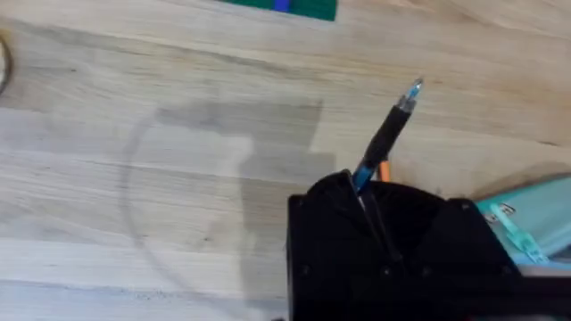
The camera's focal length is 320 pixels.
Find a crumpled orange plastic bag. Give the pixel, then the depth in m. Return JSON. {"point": null, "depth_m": null}
